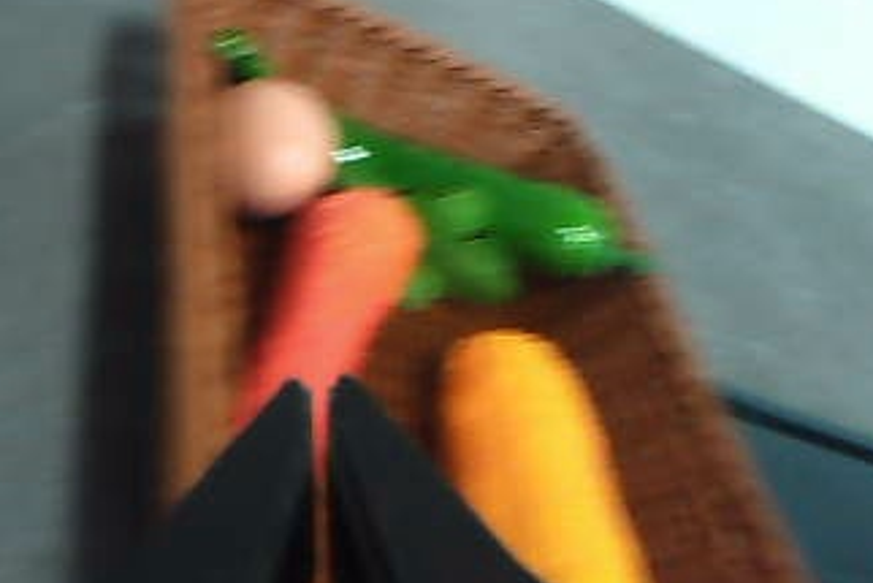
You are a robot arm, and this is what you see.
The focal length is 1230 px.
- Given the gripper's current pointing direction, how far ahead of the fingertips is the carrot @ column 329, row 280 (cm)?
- 21.6cm
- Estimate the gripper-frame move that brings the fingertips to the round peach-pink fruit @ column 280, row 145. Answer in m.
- left: 0.014m, down: 0.077m, forward: 0.265m
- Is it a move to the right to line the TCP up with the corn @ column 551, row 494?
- yes
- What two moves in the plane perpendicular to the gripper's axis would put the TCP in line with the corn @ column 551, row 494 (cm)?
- right: 6.0cm, down: 14.0cm
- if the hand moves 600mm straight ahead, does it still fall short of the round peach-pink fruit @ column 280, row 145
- no
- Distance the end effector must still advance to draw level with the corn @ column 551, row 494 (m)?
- 0.169m
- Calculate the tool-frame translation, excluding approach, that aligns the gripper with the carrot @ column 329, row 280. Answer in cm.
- right: 0.1cm, down: 10.0cm
